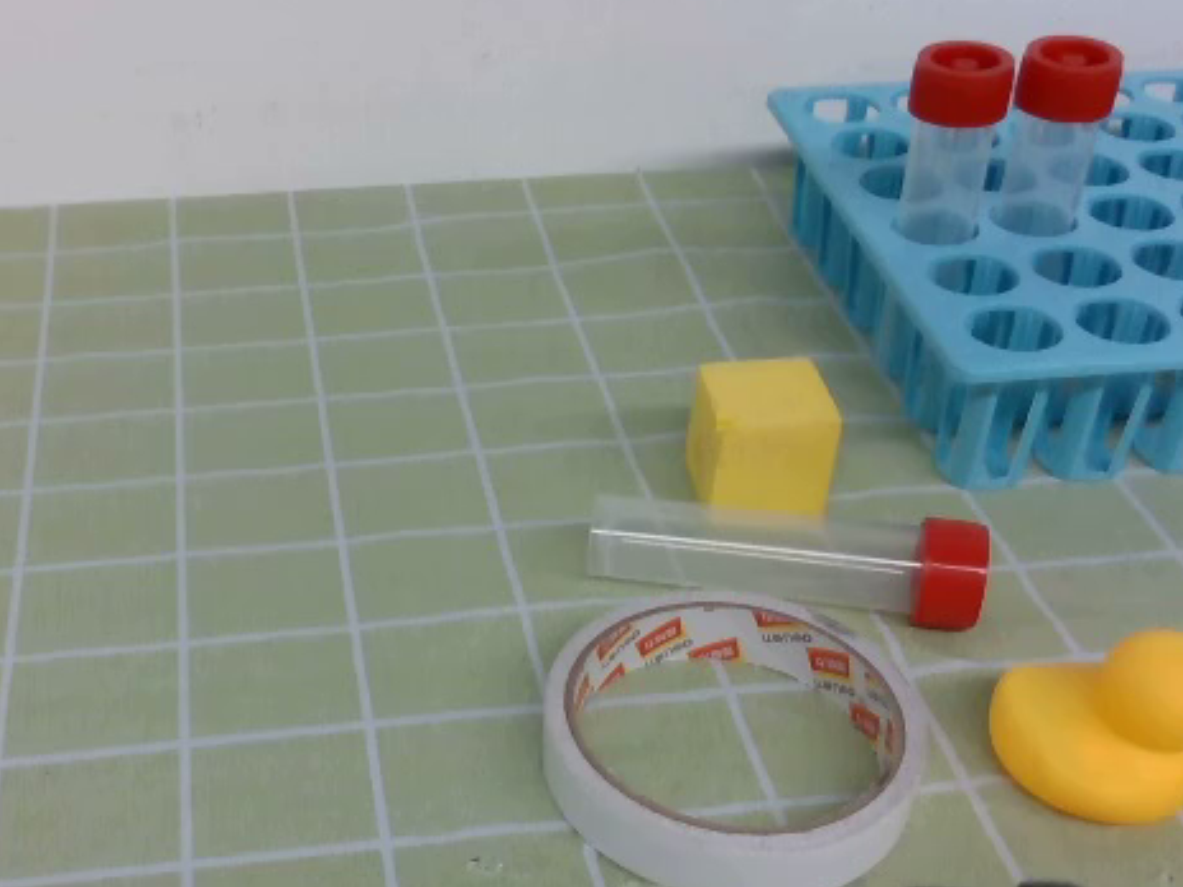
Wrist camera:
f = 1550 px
- Give me the width of the yellow cube, please.
- 47 mm or so.
- How far from the camera would you say the blue tube rack is?
- It's 497 mm away.
- What's the span of the red cap along its longest direction?
- I'd guess 30 mm.
